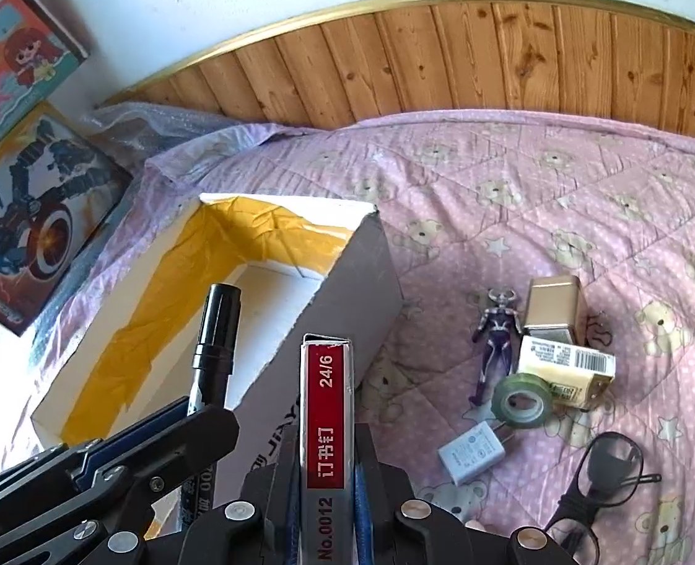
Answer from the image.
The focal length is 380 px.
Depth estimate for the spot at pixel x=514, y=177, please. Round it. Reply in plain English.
Close to 46 cm.
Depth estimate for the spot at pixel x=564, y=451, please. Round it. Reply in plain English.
Close to 24 cm.
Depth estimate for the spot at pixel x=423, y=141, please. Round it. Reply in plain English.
Close to 57 cm.
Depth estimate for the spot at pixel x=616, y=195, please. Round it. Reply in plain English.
Close to 39 cm.
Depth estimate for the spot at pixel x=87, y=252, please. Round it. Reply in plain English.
Close to 66 cm.
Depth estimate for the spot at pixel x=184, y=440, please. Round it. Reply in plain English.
Close to 11 cm.
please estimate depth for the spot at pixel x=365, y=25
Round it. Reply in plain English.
It's 52 cm away.
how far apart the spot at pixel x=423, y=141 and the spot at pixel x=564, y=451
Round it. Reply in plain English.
Around 48 cm.
